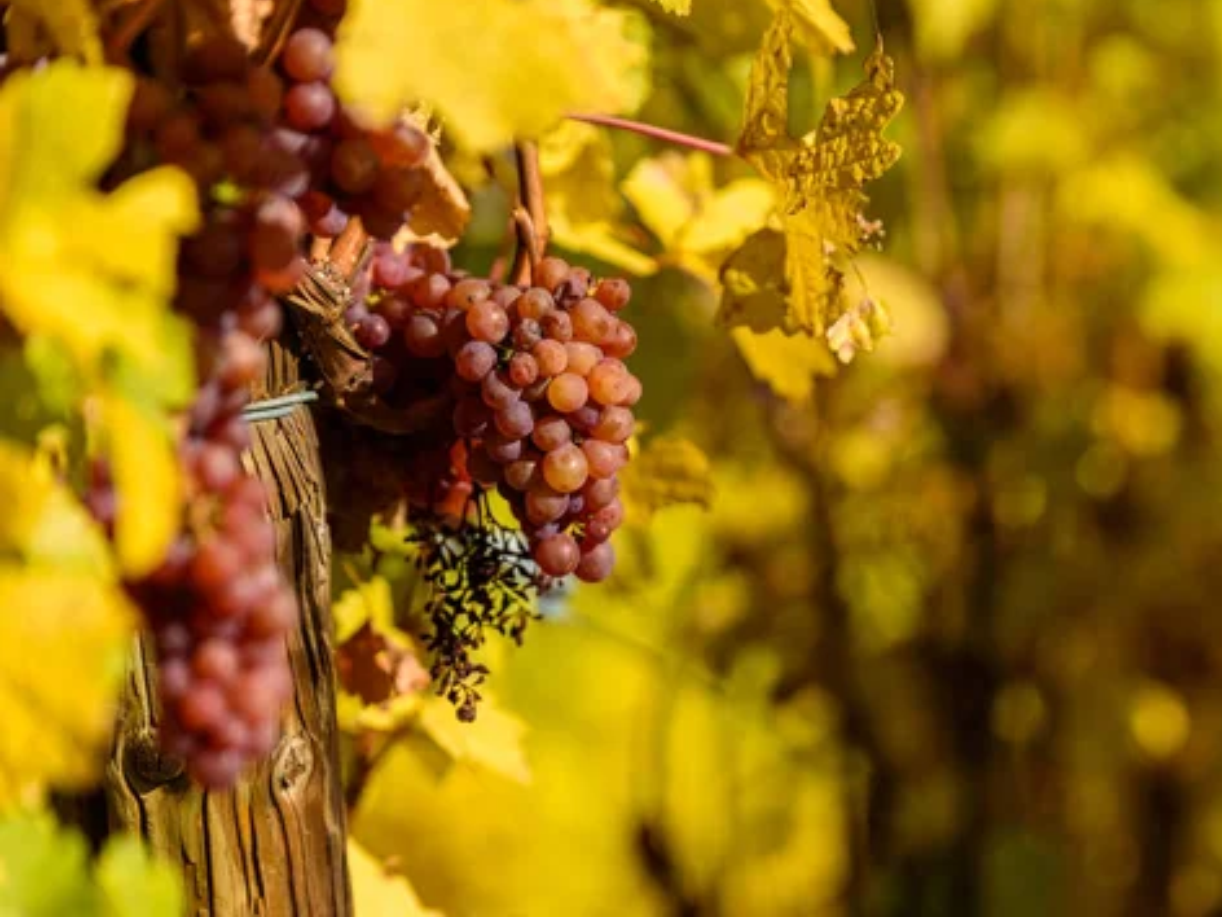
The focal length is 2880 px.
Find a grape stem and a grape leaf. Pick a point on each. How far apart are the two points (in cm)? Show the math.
Grape stem: pixel (656, 133), depth ≈ 100.7 cm
Grape leaf: pixel (464, 27), depth ≈ 75.1 cm
Difference in the image plane ≈ 3.9 cm
Depth difference = 100.7 - 75.1 = 25.6 cm
Total distance = sqrt(difference in the image plane^2 + depth difference^2) = sqrt(3.9^2 + 25.6^2) = 25.9 cm
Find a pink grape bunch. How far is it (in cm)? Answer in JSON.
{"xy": [516, 392], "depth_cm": 95.6}
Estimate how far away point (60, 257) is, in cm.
73.2
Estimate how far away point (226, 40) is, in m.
0.834
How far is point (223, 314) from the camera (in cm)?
81.7
